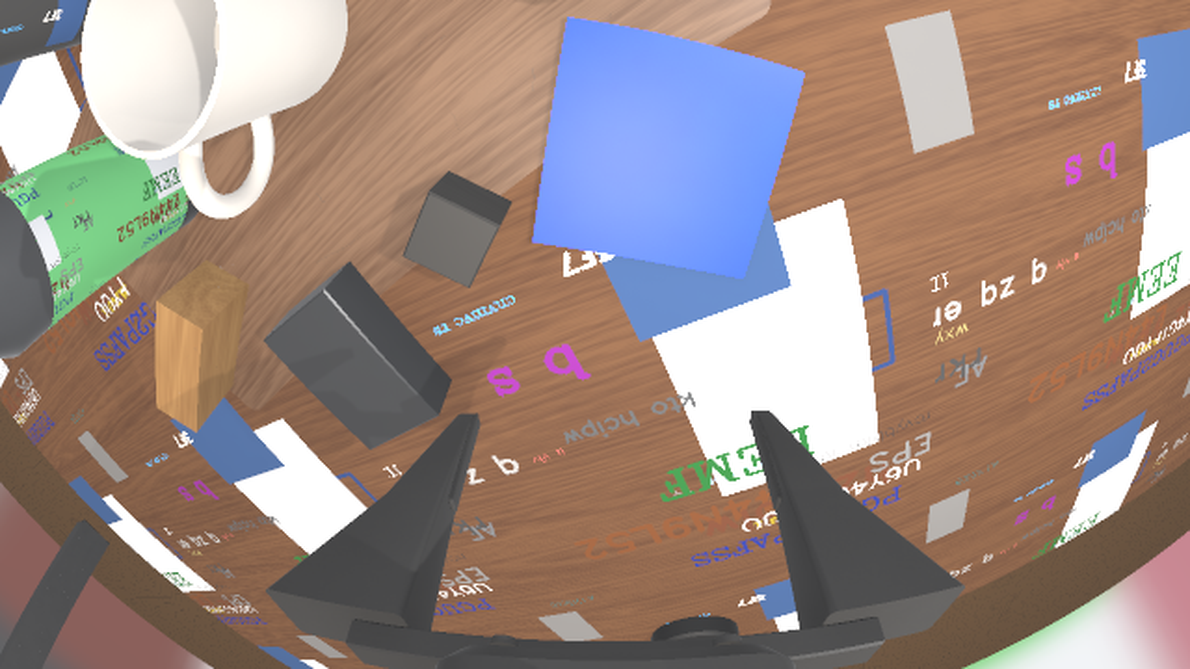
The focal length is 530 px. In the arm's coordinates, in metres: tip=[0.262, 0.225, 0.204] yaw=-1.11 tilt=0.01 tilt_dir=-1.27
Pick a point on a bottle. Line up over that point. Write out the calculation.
Bottle: at (79, 231)
Where the gripper would land: (609, 234)
Error right in the picture ~ -0.218 m
Error up in the picture ~ 0.058 m
Picture right, in the arm's axes = (cos(yaw), sin(yaw)) = (cos(-1.11), sin(-1.11)) = (0.445, -0.896)
Picture up, in the arm's axes = (-sin(yaw), cos(yaw)) = (0.896, 0.445)
Move = error right * picture right + error up * picture up = -0.218 * (0.445, -0.896) + 0.058 * (0.896, 0.445) = (-0.045, 0.221) m
New position = tip + move = (0.262, 0.225) + (-0.045, 0.221) = (0.217, 0.446) m
Distance to move = sqrt((-0.045)**2 + 0.221**2) = 0.226 m
Lined up before moving (within 0.02 m)? 0.226 >= 0.02, so no
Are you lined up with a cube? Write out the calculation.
Cube: at (456, 227)
Where the gripper would land: (609, 234)
Error right in the picture ~ -0.063 m
Error up in the picture ~ 0.017 m
Picture right, in the arm's axes = (cos(yaw), sin(yaw)) = (cos(-1.11), sin(-1.11)) = (0.445, -0.896)
Picture up, in the arm's axes = (-sin(yaw), cos(yaw)) = (0.896, 0.445)
Move = error right * picture right + error up * picture up = -0.063 * (0.445, -0.896) + 0.017 * (0.896, 0.445) = (-0.013, 0.064) m
New position = tip + move = (0.262, 0.225) + (-0.013, 0.064) = (0.249, 0.289) m
Distance to move = sqrt((-0.013)**2 + 0.064**2) = 0.065 m
Lined up (within 0.02 m)? 0.065 >= 0.02, so no
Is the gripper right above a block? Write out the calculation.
Block: at (359, 359)
Where the gripper would land: (609, 234)
Error right in the picture ~ -0.126 m
Error up in the picture ~ -0.049 m
Picture right, in the arm's axes = (cos(yaw), sin(yaw)) = (cos(-1.11), sin(-1.11)) = (0.445, -0.896)
Picture up, in the arm's axes = (-sin(yaw), cos(yaw)) = (0.896, 0.445)
Move = error right * picture right + error up * picture up = -0.126 * (0.445, -0.896) + (-0.049) * (0.896, 0.445) = (-0.100, 0.091) m
New position = tip + move = (0.262, 0.225) + (-0.100, 0.091) = (0.162, 0.316) m
Distance to move = sqrt((-0.100)**2 + 0.091**2) = 0.135 m
Lined up (within 0.02 m)? 0.135 >= 0.02, so no
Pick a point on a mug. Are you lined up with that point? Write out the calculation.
Mug: at (173, 75)
Where the gripper would land: (609, 234)
Error right in the picture ~ -0.189 m
Error up in the picture ~ 0.107 m
Picture right, in the arm's axes = (cos(yaw), sin(yaw)) = (cos(-1.11), sin(-1.11)) = (0.445, -0.896)
Picture up, in the arm's axes = (-sin(yaw), cos(yaw)) = (0.896, 0.445)
Move = error right * picture right + error up * picture up = -0.189 * (0.445, -0.896) + 0.107 * (0.896, 0.445) = (0.012, 0.217) m
New position = tip + move = (0.262, 0.225) + (0.012, 0.217) = (0.274, 0.442) m
Distance to move = sqrt(0.012**2 + 0.217**2) = 0.217 m
Lined up (within 0.02 m)? 0.217 >= 0.02, so no
